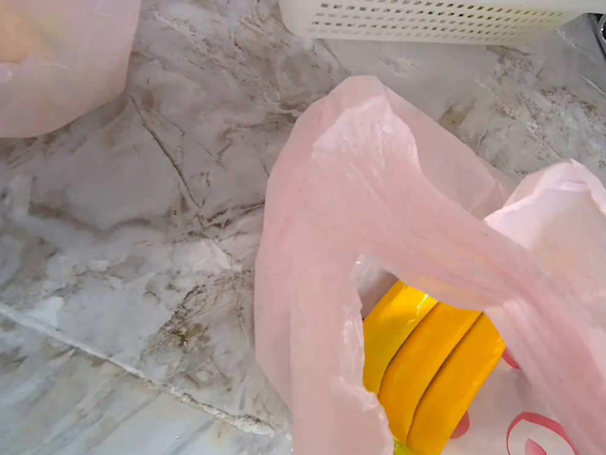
what's the real distance the surface at <247, 18> to the surface at <210, 300>
Give it in millimetres. A rough figure will do. Spell it out.
Answer:
Two hundred twenty-four millimetres
If I'm looking through this camera, how far away is the surface at <238, 305> (millimetres)? A rough figure will do. Spell it out.
Answer:
Three hundred sixteen millimetres
From the camera, how far is the surface at <45, 172> (millimetres)? A rough figure will do. Spell it out.
Answer:
Three hundred eighteen millimetres
Looking at this photo, would you say the surface at <52, 18> is nearer to the camera than the surface at <177, 177>? Reply YES or NO.
Answer:
YES
100 millimetres — is the surface at <148, 124> closer than that to the camera? Reply YES or NO.
Answer:
NO
What's the distance to the surface at <210, 300> from the camera position (millimetres)? A rough figure will do. Spell it out.
Answer:
Three hundred fourteen millimetres
